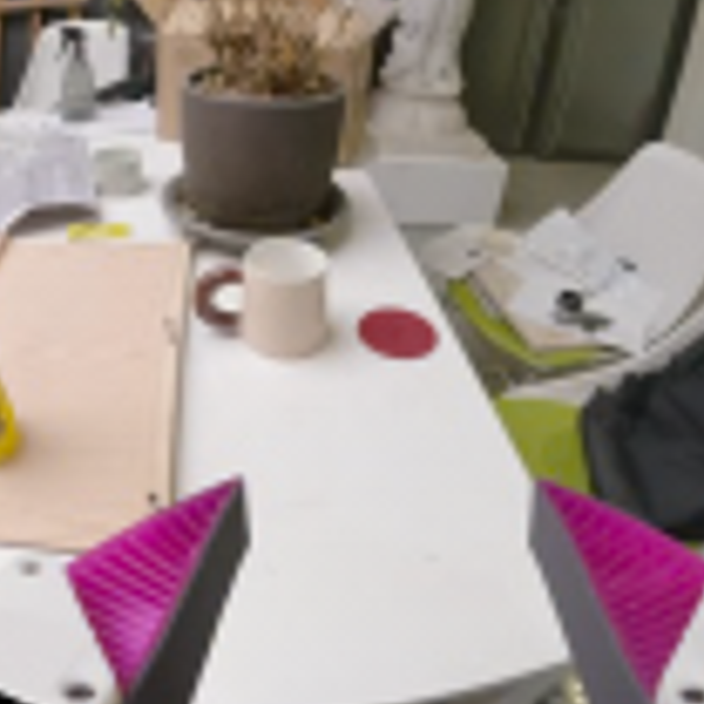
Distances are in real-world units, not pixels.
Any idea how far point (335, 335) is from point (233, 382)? 13.5 centimeters.
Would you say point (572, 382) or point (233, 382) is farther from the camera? Point (572, 382).
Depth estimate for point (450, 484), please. 50.8 centimeters.
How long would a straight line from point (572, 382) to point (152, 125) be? 98.9 centimeters.
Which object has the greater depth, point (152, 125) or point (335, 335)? Point (152, 125).
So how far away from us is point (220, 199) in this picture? 74.1 centimeters.
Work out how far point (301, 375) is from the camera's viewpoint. 59.7 centimeters.
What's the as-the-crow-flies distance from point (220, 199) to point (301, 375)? 28.9 centimeters.
